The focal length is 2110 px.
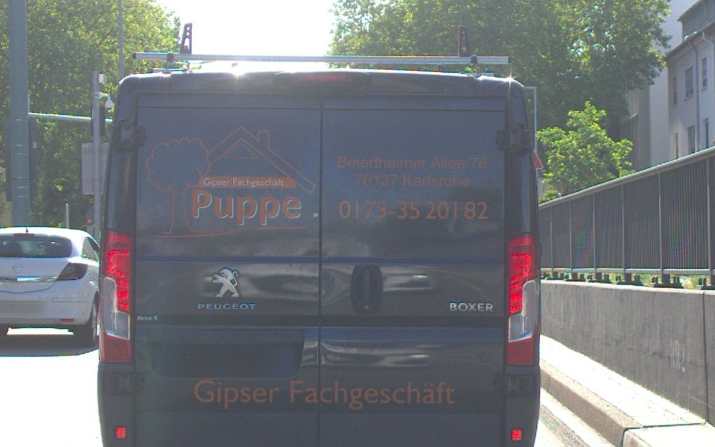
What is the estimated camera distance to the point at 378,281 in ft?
30.5

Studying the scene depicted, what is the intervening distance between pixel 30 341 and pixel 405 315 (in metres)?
17.7

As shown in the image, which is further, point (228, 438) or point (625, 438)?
point (625, 438)

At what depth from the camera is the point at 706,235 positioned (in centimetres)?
1642

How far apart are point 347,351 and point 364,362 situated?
100mm

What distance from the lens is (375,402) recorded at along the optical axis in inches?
368

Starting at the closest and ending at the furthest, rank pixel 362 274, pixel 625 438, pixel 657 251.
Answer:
pixel 362 274
pixel 625 438
pixel 657 251

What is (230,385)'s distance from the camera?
9260 millimetres

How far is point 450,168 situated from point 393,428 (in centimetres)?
117

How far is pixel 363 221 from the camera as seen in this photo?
933 cm

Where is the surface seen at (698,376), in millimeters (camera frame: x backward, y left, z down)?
(-14554, -2359, 1048)

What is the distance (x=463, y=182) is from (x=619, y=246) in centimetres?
1279

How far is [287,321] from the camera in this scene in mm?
9326

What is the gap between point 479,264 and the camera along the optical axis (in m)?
9.31

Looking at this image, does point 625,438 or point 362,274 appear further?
point 625,438

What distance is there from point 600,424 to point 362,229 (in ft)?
21.8

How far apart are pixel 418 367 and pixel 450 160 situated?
92 cm

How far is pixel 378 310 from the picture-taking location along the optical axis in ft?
30.7

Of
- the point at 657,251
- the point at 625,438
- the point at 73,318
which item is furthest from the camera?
the point at 73,318

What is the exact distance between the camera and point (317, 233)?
30.6ft

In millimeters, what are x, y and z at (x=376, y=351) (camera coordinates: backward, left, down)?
(-9383, -87, 564)

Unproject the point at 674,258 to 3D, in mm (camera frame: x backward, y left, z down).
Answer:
(-18054, -2716, 300)

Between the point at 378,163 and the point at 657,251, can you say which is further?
the point at 657,251
